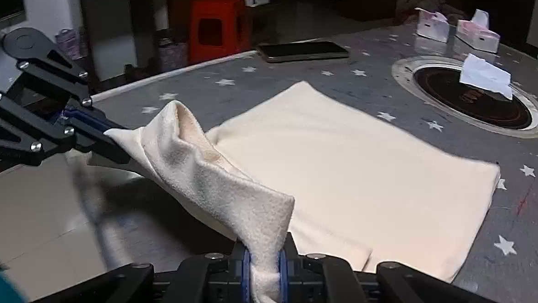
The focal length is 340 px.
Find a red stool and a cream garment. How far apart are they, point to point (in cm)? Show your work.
Red stool: pixel (218, 30), depth ≈ 202.0 cm
Cream garment: pixel (376, 195), depth ≈ 29.0 cm
Gap across the image ≈ 91.7 cm
Depth gap = 202.0 - 29.0 = 173.0 cm
Total distance = √(gap across the image² + depth gap²) = √(91.7² + 173.0²) = 195.8 cm
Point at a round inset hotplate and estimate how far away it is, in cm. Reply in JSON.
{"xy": [429, 77], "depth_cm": 56.4}
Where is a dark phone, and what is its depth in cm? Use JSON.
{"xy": [302, 50], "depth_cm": 59.6}
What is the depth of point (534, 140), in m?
0.393
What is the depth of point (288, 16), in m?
3.628
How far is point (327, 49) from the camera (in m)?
0.609
